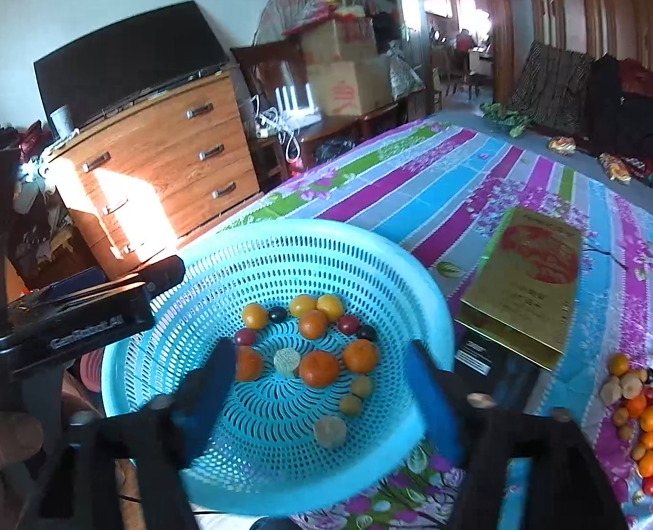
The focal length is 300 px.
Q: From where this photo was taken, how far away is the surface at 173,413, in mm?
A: 72 mm
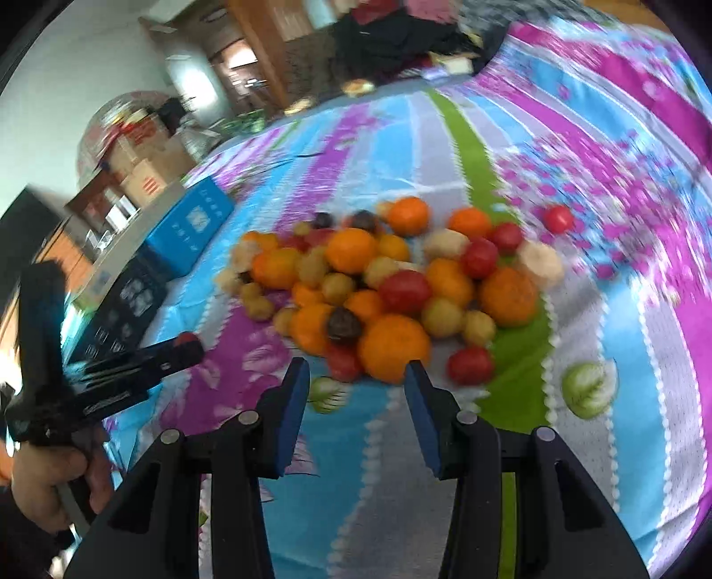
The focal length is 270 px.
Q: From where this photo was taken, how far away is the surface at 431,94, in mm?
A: 602 mm
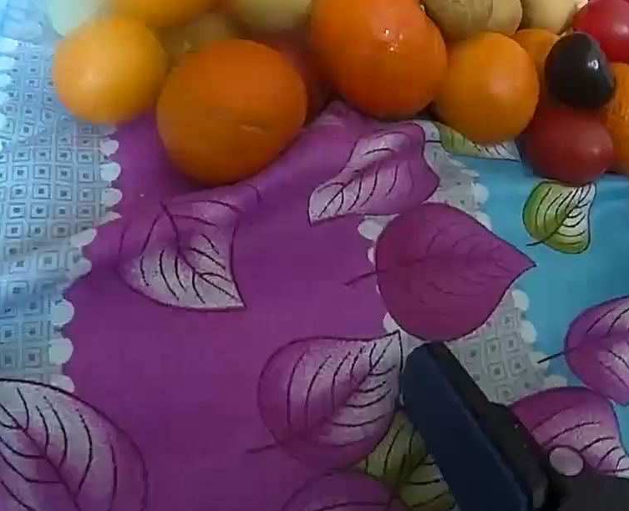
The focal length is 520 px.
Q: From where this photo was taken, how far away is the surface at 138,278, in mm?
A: 112 mm
